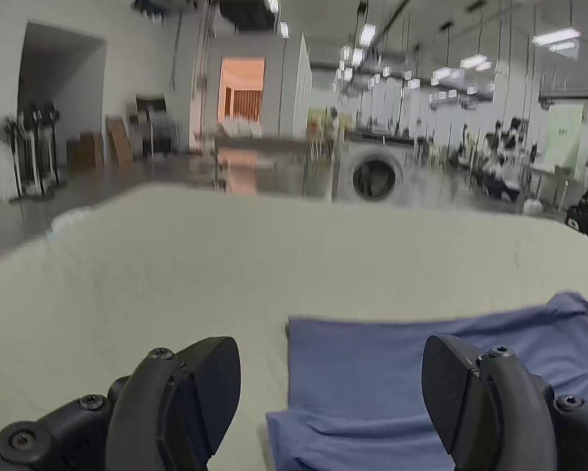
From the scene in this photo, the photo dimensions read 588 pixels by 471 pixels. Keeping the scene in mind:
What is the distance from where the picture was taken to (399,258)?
2.060ft

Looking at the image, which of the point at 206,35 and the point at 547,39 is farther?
the point at 206,35

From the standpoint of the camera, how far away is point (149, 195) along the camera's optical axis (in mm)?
942

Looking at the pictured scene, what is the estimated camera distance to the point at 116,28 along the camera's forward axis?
143.85 inches

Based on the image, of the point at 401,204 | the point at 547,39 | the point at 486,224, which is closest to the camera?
the point at 486,224

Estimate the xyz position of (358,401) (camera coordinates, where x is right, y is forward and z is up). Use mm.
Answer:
(67, 282, -190)

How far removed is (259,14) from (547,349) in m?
6.672

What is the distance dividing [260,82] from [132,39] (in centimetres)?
324.0

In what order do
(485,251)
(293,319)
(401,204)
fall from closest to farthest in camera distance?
(293,319), (485,251), (401,204)

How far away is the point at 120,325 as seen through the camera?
0.357m

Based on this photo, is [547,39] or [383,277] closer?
[383,277]

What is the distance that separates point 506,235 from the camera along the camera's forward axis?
79.8cm

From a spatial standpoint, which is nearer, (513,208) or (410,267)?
(410,267)

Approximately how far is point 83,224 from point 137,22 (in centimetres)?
613.6

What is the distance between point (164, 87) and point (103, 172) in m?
2.927

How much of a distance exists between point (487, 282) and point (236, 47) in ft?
24.528

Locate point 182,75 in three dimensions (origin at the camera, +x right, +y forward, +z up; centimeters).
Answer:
(-271.3, 559.3, 362.8)

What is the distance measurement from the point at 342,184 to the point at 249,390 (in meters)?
2.017

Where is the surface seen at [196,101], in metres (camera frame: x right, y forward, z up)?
(-2.430, 6.067, 3.149)

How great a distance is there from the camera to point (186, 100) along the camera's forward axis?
19.044 feet

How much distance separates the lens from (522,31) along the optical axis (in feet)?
13.856

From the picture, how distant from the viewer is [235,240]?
26.19 inches

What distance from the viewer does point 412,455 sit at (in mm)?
211
